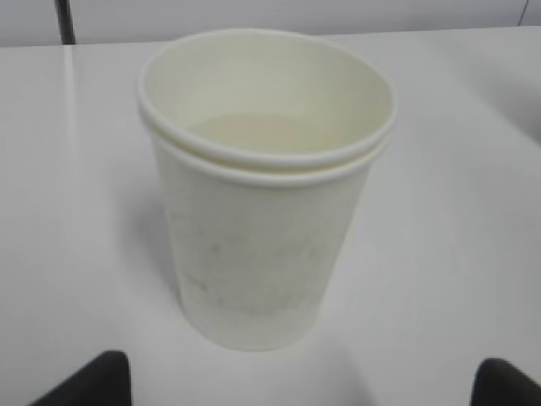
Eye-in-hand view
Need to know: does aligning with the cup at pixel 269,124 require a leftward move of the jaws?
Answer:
Yes.
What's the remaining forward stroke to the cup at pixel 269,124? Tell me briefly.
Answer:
The approach depth from the fingertips to the cup at pixel 269,124 is about 0.077 metres.
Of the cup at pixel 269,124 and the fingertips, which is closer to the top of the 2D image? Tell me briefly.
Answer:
The cup at pixel 269,124 is closer to the top edge than the fingertips.
